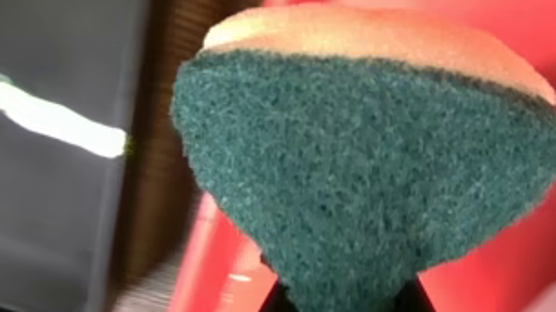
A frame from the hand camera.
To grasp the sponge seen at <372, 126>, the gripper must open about four centimetres.
